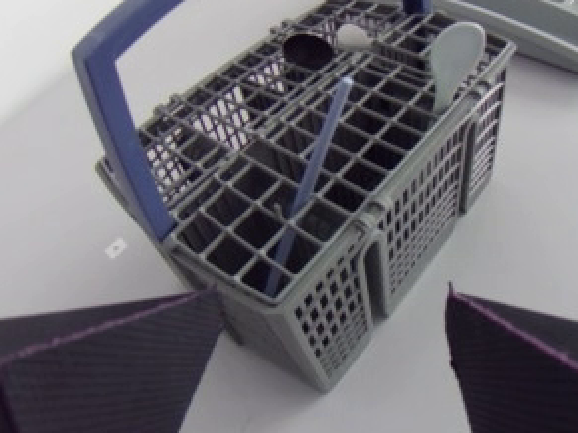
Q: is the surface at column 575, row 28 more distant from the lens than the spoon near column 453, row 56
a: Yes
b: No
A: a
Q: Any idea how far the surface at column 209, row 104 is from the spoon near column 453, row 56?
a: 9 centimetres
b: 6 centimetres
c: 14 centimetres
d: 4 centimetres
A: c
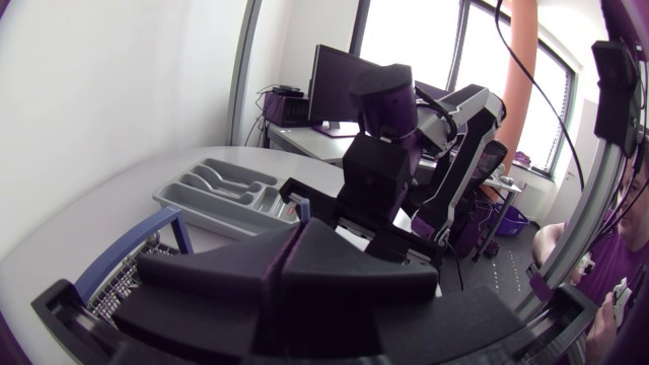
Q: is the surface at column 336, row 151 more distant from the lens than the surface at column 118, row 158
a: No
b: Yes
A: b
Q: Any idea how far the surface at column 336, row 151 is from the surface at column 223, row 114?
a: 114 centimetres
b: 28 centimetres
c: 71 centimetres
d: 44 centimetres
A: c
